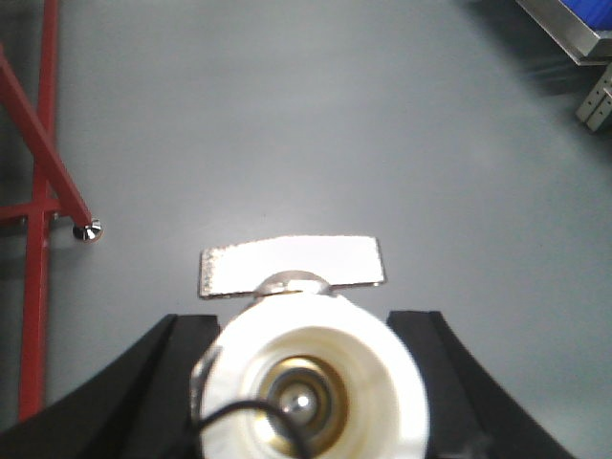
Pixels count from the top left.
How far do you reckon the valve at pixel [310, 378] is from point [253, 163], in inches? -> 55.3 in
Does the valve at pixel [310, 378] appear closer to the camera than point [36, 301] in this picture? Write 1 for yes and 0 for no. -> 1
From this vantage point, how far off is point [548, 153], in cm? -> 154.3 cm
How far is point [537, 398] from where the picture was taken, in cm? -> 115.5 cm
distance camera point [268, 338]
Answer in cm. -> 10.1 cm
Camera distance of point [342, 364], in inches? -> 4.1 in
